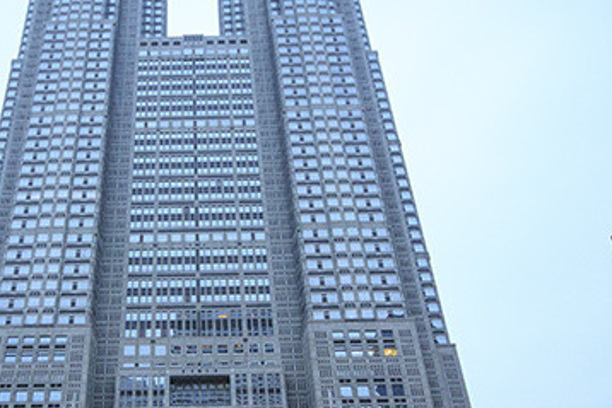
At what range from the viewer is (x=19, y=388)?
71.6 meters

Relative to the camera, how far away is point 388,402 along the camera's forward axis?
259 feet

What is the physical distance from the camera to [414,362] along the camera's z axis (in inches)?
3245

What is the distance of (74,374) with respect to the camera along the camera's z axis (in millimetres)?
73769

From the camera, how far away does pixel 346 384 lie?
7946cm
